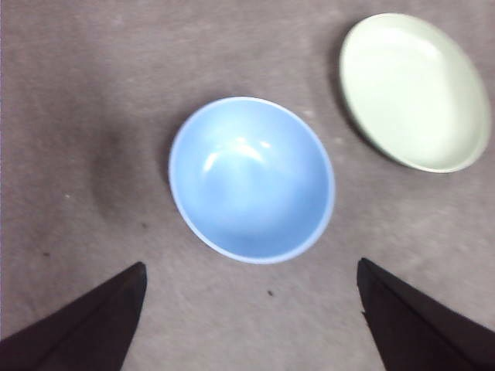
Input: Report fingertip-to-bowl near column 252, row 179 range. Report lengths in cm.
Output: 20.8
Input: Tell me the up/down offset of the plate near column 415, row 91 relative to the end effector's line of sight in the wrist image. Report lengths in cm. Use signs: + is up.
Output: +2.9
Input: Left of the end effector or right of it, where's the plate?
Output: right
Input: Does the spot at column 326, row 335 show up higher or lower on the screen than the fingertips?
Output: lower
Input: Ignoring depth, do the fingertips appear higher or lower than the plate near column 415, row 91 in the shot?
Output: lower
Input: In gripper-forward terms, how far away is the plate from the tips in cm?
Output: 33.7
